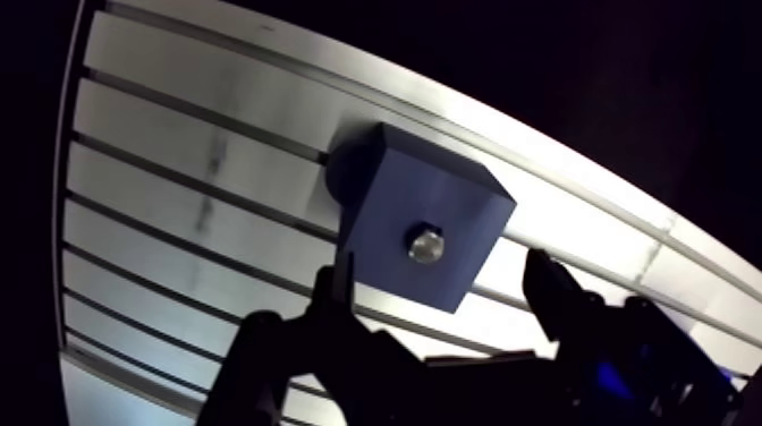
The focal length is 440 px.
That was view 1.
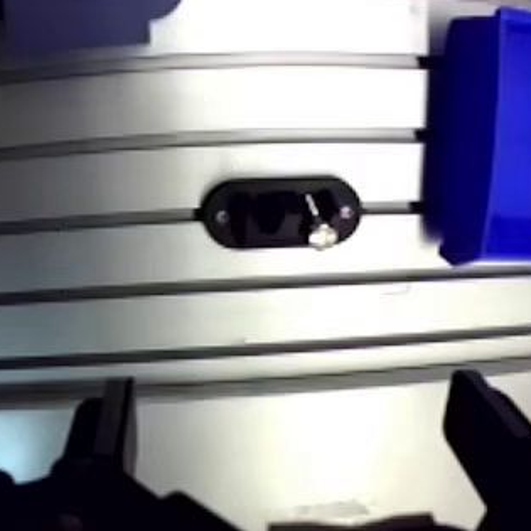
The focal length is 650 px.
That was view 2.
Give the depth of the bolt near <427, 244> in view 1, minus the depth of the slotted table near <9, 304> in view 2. -0.222 m
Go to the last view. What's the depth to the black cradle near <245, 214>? approximately 0.399 m
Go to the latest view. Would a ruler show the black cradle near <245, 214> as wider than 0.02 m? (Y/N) Y
